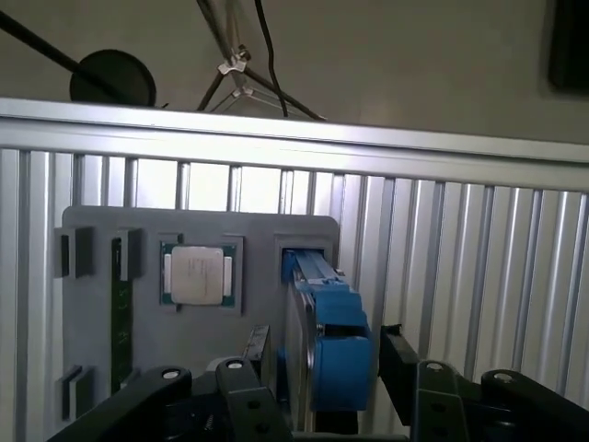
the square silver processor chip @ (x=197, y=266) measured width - 3.8 centimetres
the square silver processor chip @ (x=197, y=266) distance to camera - 26.5 centimetres
